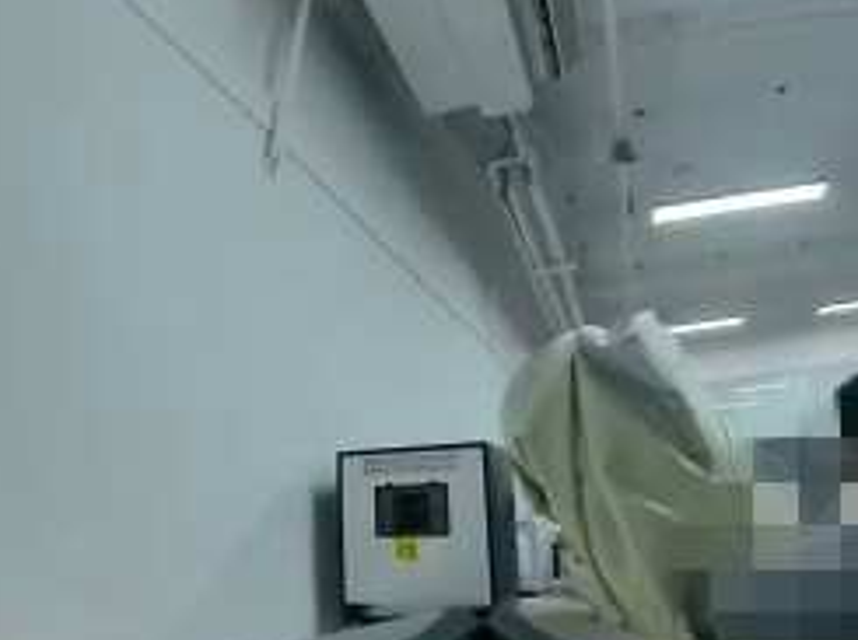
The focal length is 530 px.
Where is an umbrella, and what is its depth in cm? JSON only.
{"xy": [614, 484], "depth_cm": 16.5}
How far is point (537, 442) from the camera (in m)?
0.184
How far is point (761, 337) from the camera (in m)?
6.044
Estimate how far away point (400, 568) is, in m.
1.268
